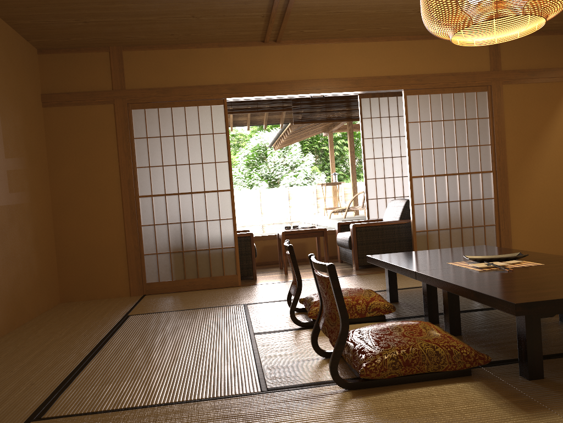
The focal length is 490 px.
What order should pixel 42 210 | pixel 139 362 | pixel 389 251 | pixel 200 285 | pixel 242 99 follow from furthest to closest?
1. pixel 242 99
2. pixel 389 251
3. pixel 200 285
4. pixel 42 210
5. pixel 139 362

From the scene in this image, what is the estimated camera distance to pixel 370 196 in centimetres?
1211

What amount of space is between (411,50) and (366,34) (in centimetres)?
54

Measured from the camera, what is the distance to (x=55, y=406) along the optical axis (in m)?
2.14

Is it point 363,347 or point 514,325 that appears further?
point 514,325

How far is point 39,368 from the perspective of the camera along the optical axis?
107 inches

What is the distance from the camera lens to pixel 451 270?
2.81 meters

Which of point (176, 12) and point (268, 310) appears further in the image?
point (176, 12)

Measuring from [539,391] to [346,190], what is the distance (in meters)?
11.3

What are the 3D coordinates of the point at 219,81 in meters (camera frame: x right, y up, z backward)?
(-0.63, 1.42, -4.99)

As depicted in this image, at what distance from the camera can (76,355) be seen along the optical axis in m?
2.93

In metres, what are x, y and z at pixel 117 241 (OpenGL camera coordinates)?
(-1.65, -0.20, -4.91)

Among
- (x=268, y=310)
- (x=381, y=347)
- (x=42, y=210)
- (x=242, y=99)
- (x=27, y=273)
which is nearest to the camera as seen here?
(x=381, y=347)

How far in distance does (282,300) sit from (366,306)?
3.68 ft

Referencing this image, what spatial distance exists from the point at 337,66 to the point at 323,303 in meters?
3.36

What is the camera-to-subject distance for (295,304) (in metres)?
3.18

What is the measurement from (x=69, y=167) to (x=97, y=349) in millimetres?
2432

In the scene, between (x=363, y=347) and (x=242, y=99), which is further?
(x=242, y=99)

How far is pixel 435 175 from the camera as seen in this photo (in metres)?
5.30

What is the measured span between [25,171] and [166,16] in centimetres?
182

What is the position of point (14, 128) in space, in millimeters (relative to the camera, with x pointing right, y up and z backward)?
(-2239, 779, -4080)

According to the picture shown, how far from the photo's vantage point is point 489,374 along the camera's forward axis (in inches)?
83.9

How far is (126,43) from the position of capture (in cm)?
478
